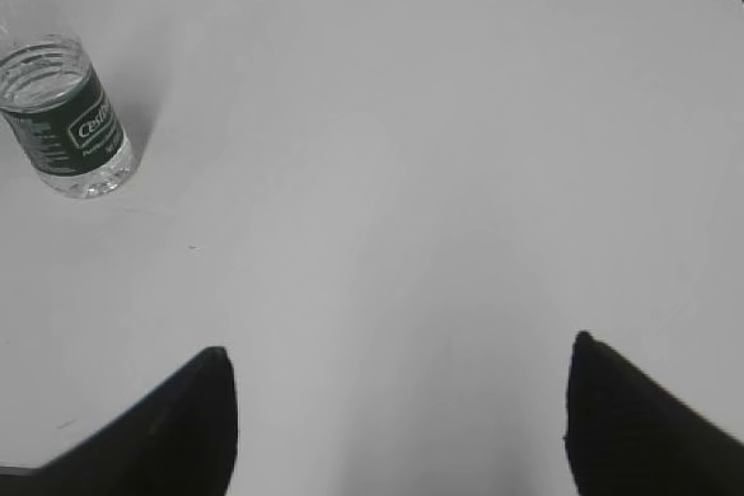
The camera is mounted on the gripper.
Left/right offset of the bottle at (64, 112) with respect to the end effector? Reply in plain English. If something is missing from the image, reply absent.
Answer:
0.184 m to the left.
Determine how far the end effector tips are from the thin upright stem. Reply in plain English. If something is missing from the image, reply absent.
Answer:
absent
